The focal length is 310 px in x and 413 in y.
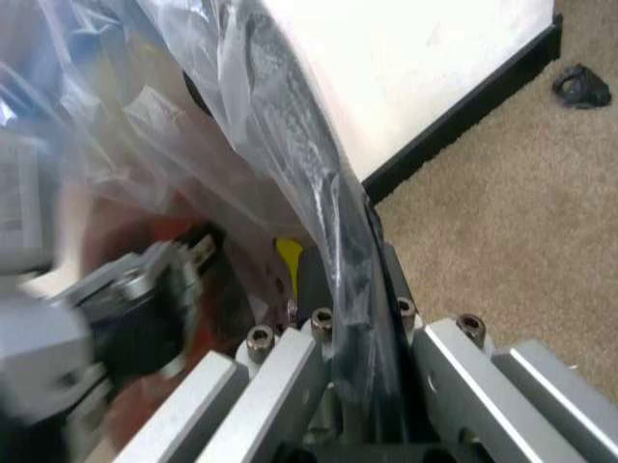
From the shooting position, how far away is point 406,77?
43.8 cm

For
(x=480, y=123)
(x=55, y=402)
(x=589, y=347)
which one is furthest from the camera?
(x=480, y=123)

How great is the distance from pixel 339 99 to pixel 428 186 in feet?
0.643

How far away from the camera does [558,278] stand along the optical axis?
1.243ft

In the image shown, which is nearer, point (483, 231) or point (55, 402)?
point (55, 402)

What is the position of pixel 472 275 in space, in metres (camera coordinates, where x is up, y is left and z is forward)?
(-0.042, -0.229, 0.430)

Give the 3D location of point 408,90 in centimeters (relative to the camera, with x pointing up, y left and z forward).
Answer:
(15.7, -14.8, 45.1)

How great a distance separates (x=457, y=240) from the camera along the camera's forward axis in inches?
18.06

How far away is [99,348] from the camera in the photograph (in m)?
0.122

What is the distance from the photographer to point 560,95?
0.462m

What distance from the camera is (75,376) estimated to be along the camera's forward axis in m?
0.113

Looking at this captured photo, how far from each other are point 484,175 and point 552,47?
7.10 inches

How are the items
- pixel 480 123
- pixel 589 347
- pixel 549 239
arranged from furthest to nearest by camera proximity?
pixel 480 123, pixel 549 239, pixel 589 347

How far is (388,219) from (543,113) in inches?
10.02

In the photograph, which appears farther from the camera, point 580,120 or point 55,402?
point 580,120

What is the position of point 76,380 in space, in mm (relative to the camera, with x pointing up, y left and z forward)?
(-40, 84, 113)

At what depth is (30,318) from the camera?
110 millimetres

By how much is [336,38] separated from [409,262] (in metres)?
0.265

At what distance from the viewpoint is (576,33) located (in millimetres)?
486

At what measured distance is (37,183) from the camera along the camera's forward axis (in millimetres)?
121

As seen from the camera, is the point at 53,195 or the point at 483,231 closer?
the point at 53,195

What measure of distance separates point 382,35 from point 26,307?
406mm

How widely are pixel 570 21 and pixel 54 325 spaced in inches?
27.85
